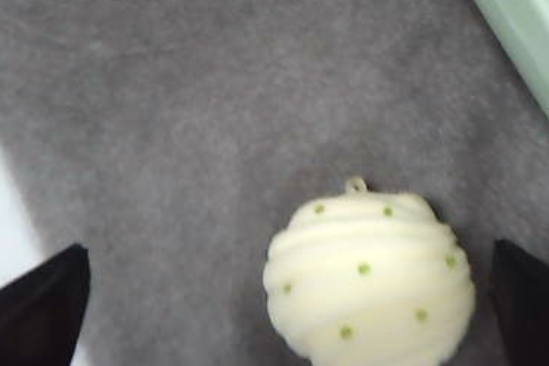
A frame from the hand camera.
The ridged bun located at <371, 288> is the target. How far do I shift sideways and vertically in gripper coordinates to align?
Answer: It's 0.019 meters right and 0.032 meters down in the gripper's frame.
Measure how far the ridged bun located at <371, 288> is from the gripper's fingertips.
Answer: About 0.052 meters straight-line.
